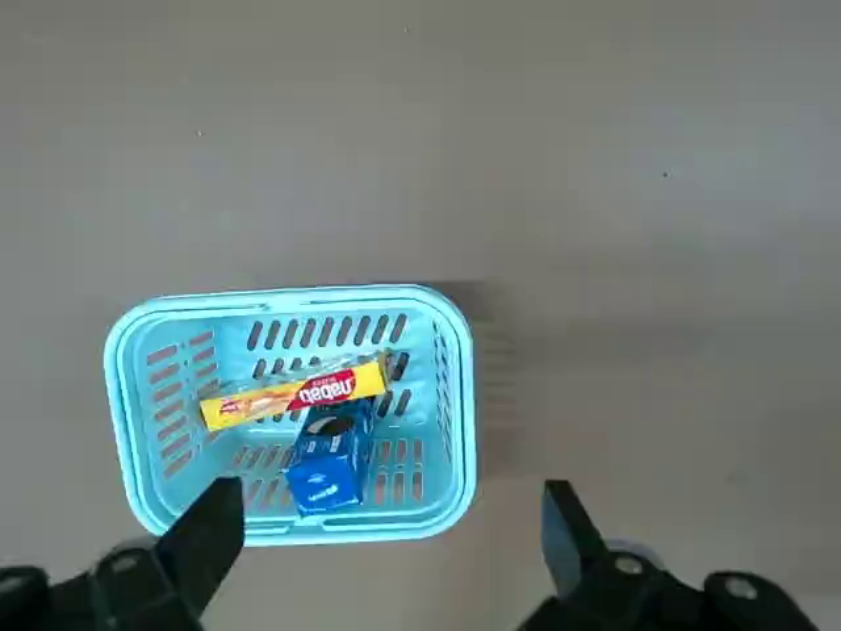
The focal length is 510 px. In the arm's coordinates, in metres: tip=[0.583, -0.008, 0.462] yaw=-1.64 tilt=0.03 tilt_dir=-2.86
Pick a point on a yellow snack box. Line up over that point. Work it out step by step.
Yellow snack box: pixel (346, 377)
Going straight down, the gripper lands at: (418, 306)
Gap right in the picture: about -0.074 m
Gap up in the picture: about -0.063 m
Picture right, in the arm's axes = (cos(yaw), sin(yaw)) = (cos(-1.64), sin(-1.64)) = (-0.069, -0.998)
Picture up, in the arm's axes = (-sin(yaw), cos(yaw)) = (0.998, -0.069)
Move = gap right * picture right + gap up * picture up = -0.074 * (-0.069, -0.998) + (-0.063) * (0.998, -0.069) = (-0.058, 0.078) m
New position = tip + move = (0.583, -0.008) + (-0.058, 0.078) = (0.525, 0.070) m
Distance to move = sqrt((-0.058)^2 + 0.078^2) = 0.097 m
Lined up before the move (within 0.02 m)? 0.097 >= 0.02, so no
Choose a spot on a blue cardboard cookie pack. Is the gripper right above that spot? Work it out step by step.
Blue cardboard cookie pack: pixel (325, 472)
Going straight down, the gripper lands at: (418, 306)
Gap right in the picture: about -0.084 m
Gap up in the picture: about -0.131 m
Picture right, in the arm's axes = (cos(yaw), sin(yaw)) = (cos(-1.64), sin(-1.64)) = (-0.069, -0.998)
Picture up, in the arm's axes = (-sin(yaw), cos(yaw)) = (0.998, -0.069)
Move = gap right * picture right + gap up * picture up = -0.084 * (-0.069, -0.998) + (-0.131) * (0.998, -0.069) = (-0.125, 0.093) m
New position = tip + move = (0.583, -0.008) + (-0.125, 0.093) = (0.458, 0.085) m
Distance to move = sqrt((-0.125)^2 + 0.093^2) = 0.156 m
Lined up (within 0.02 m)? 0.156 >= 0.02, so no
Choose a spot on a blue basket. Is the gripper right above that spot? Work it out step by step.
Blue basket: pixel (174, 347)
Going straight down, the gripper lands at: (418, 306)
Gap right in the picture: about -0.249 m
Gap up in the picture: about -0.028 m
Picture right, in the arm's axes = (cos(yaw), sin(yaw)) = (cos(-1.64), sin(-1.64)) = (-0.069, -0.998)
Picture up, in the arm's axes = (-sin(yaw), cos(yaw)) = (0.998, -0.069)
Move = gap right * picture right + gap up * picture up = -0.249 * (-0.069, -0.998) + (-0.028) * (0.998, -0.069) = (-0.011, 0.250) m
New position = tip + move = (0.583, -0.008) + (-0.011, 0.250) = (0.572, 0.242) m
Distance to move = sqrt((-0.011)^2 + 0.250^2) = 0.250 m
Lined up (within 0.02 m)? 0.250 >= 0.02, so no
